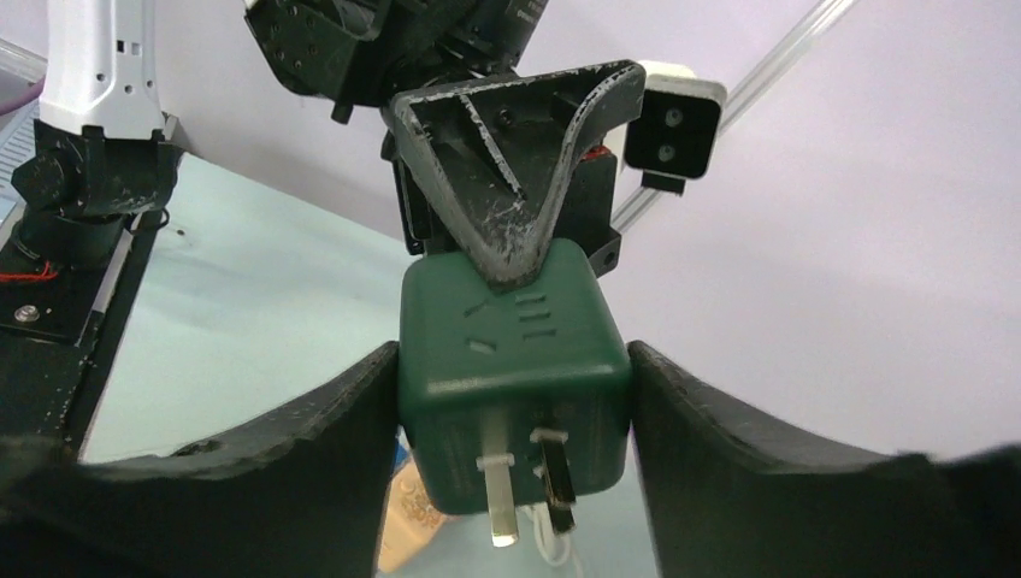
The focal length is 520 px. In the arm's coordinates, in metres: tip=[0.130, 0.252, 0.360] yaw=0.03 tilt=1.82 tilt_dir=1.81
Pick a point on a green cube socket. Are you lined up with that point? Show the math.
Green cube socket: at (515, 364)
Going straight down, the gripper lands: below the picture
Error right in the picture ≈ -0.010 m
Error up in the picture ≈ -0.026 m, ignoring height (the point only appears above the landing spot because of the viewpoint)
Picture right, in the arm's axes = (cos(yaw), sin(yaw)) = (cos(0.03), sin(0.03)) = (1.000, 0.030)
Picture up, in the arm's axes = (-sin(yaw), cos(yaw)) = (-0.030, 1.000)
Move = error right * picture right + error up * picture up = -0.010 * (1.000, 0.030) + (-0.026) * (-0.030, 1.000) = (-0.009, -0.026) m
Target = tip + move = (0.130, 0.252) + (-0.009, -0.026) = (0.121, 0.226) m
Distance to move = sqrt((-0.009)^2 + (-0.026)^2) = 0.028 m
Lined up (within 0.02 m)? 0.028 >= 0.02, so no
